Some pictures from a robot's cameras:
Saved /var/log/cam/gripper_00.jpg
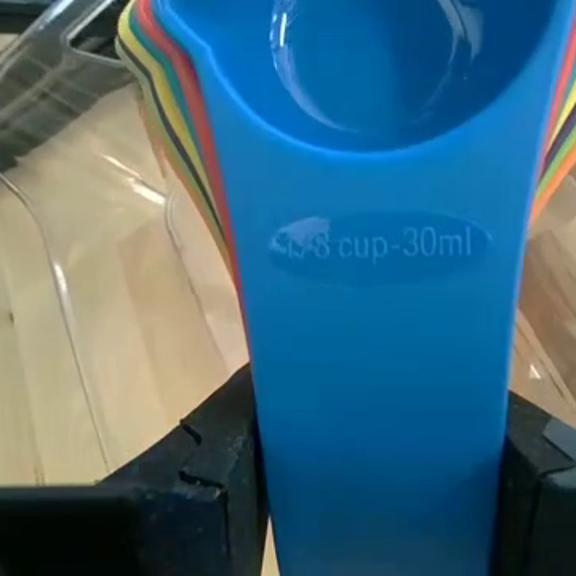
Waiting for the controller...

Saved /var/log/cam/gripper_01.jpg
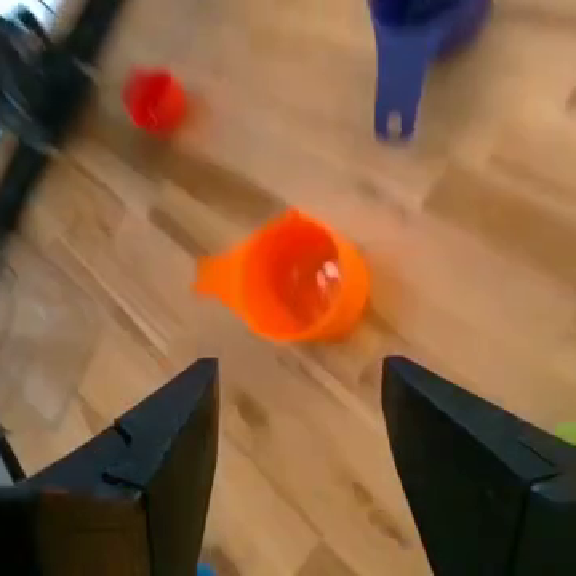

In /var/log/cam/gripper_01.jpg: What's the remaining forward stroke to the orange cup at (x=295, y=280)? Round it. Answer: 28 centimeters
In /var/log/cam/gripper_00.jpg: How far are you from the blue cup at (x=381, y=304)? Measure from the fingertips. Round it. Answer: 4 centimeters
